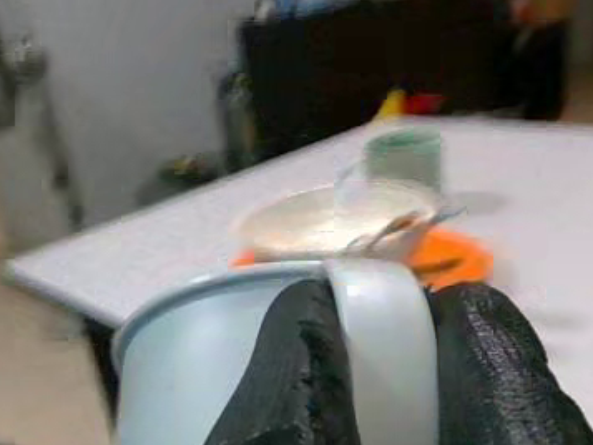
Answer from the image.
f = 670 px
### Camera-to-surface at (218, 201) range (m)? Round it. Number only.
0.84

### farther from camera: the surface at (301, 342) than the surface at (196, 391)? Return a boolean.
false

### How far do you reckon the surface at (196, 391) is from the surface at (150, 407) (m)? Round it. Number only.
0.01

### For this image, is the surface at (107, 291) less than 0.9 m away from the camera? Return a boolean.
true

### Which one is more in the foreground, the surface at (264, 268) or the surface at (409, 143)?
surface at (264, 268)

